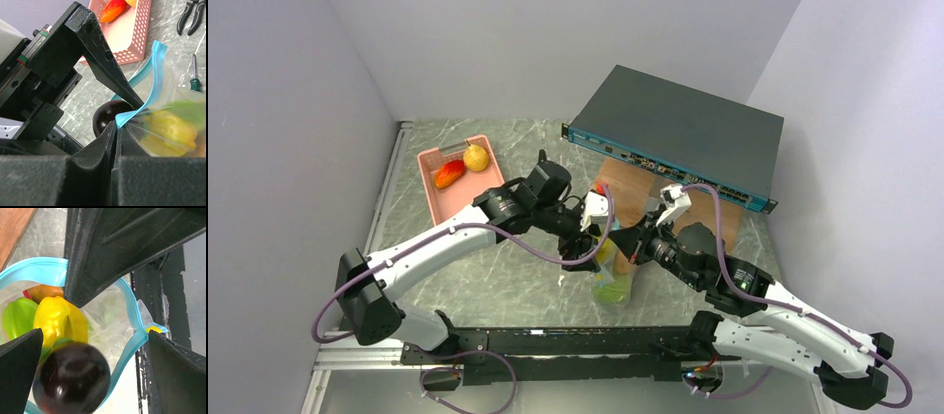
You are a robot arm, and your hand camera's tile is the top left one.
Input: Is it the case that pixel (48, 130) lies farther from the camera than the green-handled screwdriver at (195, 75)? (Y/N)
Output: N
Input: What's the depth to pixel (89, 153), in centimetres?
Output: about 8.3 centimetres
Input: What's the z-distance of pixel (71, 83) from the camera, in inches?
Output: about 8.5 inches
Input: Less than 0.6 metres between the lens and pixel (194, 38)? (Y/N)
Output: Y
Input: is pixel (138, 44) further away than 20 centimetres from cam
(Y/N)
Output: Y
